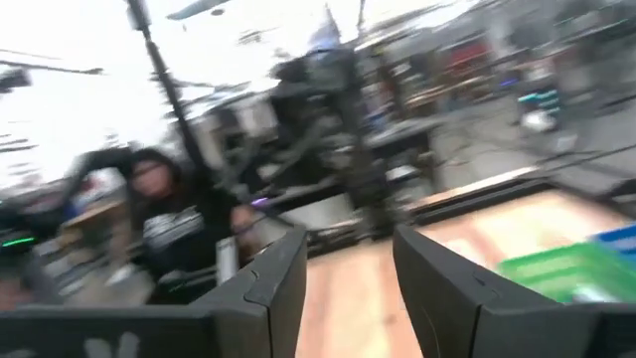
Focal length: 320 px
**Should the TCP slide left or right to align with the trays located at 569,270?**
right

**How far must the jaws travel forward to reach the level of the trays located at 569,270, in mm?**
237

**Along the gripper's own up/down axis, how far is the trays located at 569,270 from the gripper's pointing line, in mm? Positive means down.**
190

